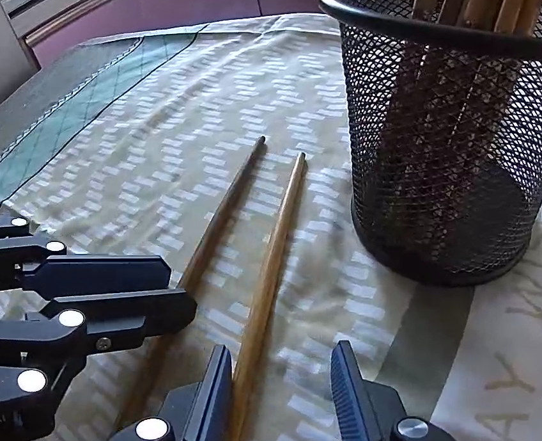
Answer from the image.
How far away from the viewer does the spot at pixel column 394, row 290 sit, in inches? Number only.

5.6

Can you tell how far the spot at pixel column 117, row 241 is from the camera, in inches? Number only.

7.6

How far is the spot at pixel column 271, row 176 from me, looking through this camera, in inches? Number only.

7.9

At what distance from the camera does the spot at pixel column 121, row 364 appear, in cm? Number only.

14.3

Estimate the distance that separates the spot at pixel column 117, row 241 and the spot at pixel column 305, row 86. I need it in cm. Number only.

15.9

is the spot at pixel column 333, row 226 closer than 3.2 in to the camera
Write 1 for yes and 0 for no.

0

